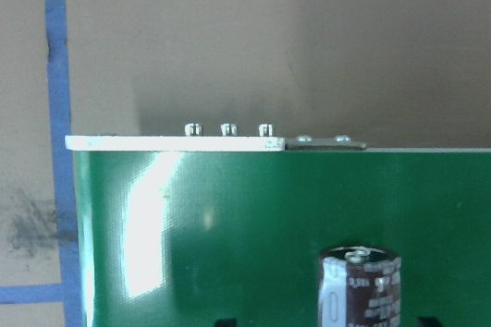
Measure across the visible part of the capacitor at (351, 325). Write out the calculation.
Real size ~ 3.0 cm
Edges: (318, 325), (398, 325)
Size in pixels = 398 - 318 = 80 px
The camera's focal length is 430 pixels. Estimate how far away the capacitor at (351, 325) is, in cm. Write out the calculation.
Distance = focal length * real size / size in pixels = 430 * 3.0 / 80 = 16.1 cm
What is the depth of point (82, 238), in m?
0.164
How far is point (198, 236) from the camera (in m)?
0.166
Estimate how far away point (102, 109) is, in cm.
22.4
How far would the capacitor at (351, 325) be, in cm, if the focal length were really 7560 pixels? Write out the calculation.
Distance = focal length * real size / size in pixels = 7560 * 3.0 / 80 = 283.5 cm
